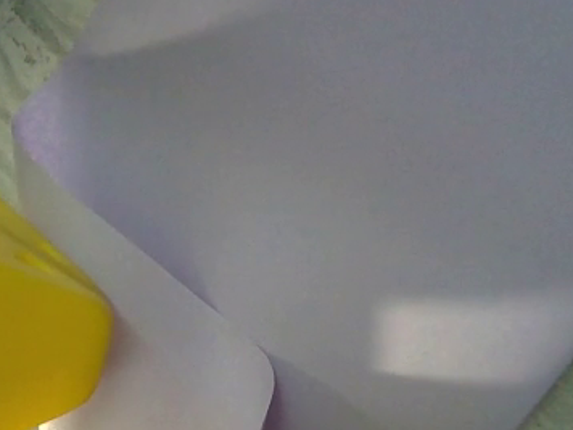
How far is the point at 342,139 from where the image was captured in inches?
3.68

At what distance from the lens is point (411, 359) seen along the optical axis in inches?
3.37

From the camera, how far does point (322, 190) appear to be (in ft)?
0.308

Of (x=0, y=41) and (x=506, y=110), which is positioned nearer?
(x=506, y=110)

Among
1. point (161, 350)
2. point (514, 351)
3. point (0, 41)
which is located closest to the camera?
point (514, 351)

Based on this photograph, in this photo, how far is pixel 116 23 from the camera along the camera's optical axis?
0.377ft

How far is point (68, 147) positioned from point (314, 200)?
0.052m

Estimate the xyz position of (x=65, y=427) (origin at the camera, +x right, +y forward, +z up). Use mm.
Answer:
(-41, 111, -39)

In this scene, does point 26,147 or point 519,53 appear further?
point 26,147

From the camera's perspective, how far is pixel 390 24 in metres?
0.092

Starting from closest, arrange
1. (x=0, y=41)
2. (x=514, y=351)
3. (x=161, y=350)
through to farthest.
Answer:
(x=514, y=351) < (x=161, y=350) < (x=0, y=41)

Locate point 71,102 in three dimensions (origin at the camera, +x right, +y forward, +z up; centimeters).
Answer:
(-4.1, 11.8, 2.1)

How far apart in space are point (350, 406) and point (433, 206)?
0.030m

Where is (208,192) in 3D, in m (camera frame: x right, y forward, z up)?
(-0.013, 0.102, 0.004)

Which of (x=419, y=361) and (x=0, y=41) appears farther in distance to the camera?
(x=0, y=41)

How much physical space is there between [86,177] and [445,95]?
6.5cm

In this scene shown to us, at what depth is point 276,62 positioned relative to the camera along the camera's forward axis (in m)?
0.100

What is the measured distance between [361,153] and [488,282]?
25 millimetres

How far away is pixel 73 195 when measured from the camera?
115mm

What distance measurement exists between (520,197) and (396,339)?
2.5 cm

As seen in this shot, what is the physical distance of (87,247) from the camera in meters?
0.112

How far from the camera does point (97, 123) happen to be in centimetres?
11.5

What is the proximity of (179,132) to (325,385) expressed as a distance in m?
0.048
